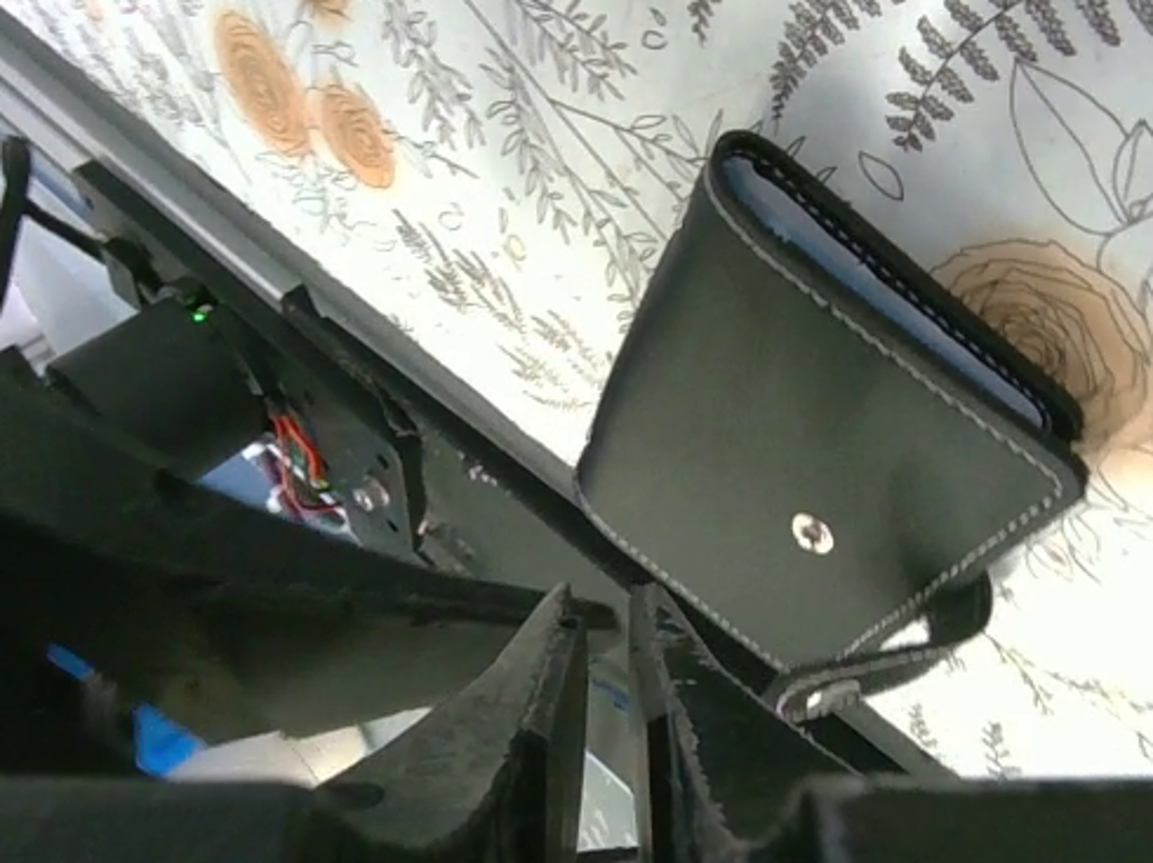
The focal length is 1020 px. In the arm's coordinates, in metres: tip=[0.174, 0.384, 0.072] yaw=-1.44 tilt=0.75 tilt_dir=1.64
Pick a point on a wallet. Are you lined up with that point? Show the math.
Wallet: pixel (827, 455)
Spot straight below the gripper: (808, 423)
Gap right in the image ≈ 0.004 m
Gap up in the image ≈ -0.006 m
Image right, in the arm's axes = (cos(yaw), sin(yaw)) = (cos(-1.44), sin(-1.44)) = (0.130, -0.991)
Image up, in the arm's axes = (-sin(yaw), cos(yaw)) = (0.991, 0.130)
Move = gap right × image right + gap up × image up = 0.004 × (0.130, -0.991) + (-0.006) × (0.991, 0.130) = (-0.005, -0.005) m
New position = tip + move = (0.174, 0.384) + (-0.005, -0.005) = (0.169, 0.379) m
Distance to move = √((-0.005)² + (-0.005)²) = 0.007 m
Lined up (within 0.02 m)? 0.007 < 0.02, so yes
